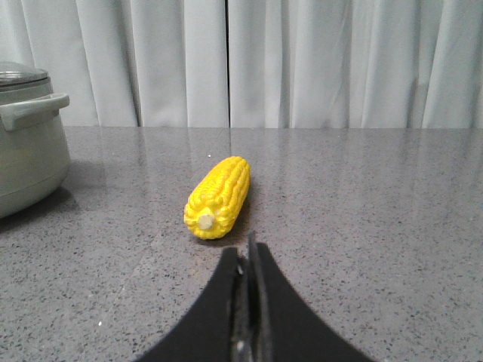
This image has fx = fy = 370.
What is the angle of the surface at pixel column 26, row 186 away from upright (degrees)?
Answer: 1°.
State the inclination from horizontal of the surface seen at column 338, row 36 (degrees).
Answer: 87°.
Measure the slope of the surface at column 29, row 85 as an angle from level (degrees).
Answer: 74°.
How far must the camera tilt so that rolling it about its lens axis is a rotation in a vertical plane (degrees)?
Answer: 21°.
